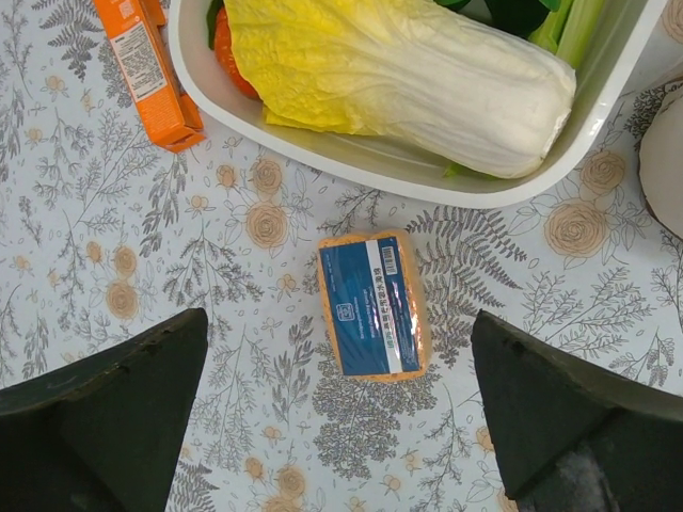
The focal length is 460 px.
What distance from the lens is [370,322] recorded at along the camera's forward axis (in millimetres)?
336

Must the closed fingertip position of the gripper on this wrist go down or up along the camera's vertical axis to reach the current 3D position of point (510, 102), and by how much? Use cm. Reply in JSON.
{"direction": "up", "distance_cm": 9.6}

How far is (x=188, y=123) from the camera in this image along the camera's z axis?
0.374 metres

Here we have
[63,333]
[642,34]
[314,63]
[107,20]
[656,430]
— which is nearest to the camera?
[656,430]

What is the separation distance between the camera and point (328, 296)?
345 mm

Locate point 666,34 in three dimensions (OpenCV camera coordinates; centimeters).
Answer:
(20.2, -13.8, 28.2)

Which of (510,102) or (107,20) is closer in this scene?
(510,102)

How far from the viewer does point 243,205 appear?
0.395 meters

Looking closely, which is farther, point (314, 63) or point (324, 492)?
point (324, 492)

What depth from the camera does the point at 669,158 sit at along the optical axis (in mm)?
222

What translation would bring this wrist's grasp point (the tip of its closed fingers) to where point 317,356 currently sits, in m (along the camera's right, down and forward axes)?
(-0.019, 0.067, 0.246)

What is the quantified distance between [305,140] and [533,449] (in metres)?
0.245

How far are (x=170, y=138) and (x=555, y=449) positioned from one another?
368 millimetres

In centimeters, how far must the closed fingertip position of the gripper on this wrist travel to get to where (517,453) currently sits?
6.6

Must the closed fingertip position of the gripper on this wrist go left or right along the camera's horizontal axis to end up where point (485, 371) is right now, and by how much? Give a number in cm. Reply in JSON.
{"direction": "right", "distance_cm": 4.3}

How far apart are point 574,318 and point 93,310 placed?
1.466ft

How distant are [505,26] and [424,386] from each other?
266 millimetres

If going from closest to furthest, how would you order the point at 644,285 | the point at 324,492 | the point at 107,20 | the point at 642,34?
the point at 642,34
the point at 644,285
the point at 107,20
the point at 324,492

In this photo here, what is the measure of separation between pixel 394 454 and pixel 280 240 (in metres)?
0.206

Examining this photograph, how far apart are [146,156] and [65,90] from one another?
11.1cm

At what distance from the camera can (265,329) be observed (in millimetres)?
407

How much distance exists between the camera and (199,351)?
0.142 metres

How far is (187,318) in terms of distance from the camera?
0.132 metres

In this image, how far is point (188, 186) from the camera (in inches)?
16.15

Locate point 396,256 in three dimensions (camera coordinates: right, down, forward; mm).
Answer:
(39, 0, 324)

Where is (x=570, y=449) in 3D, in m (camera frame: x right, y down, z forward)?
(0.042, 0.035, 0.083)
